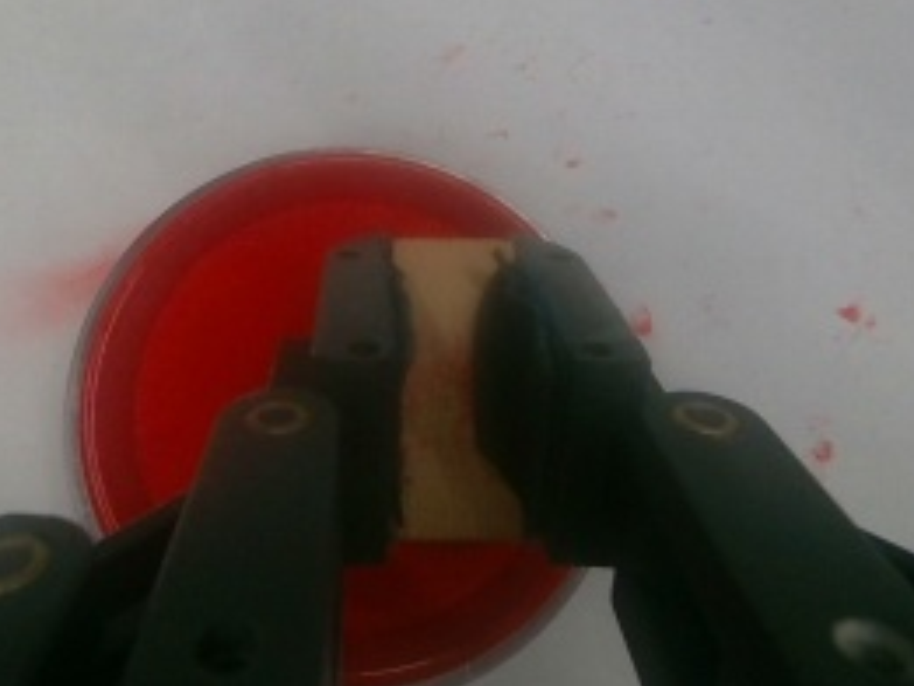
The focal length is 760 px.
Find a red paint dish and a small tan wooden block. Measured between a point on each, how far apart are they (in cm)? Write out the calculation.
Red paint dish: pixel (208, 295), depth ≈ 11.2 cm
Small tan wooden block: pixel (460, 505), depth ≈ 8.9 cm
Offset in the image plane ≈ 4.2 cm
Depth offset = 11.2 - 8.9 = 2.3 cm
Total distance = √(offset in the image plane² + depth offset²) = √(4.2² + 2.3²) = 4.8 cm
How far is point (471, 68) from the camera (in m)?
0.143
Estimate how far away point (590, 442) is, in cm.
7.6
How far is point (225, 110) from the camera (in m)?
0.135
